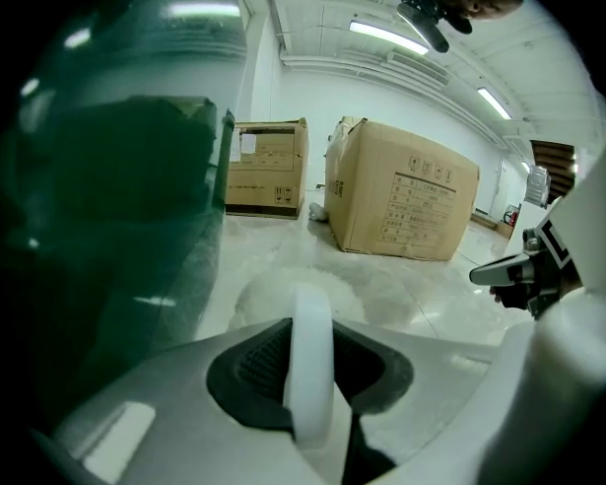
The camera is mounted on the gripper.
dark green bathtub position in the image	Not visible.
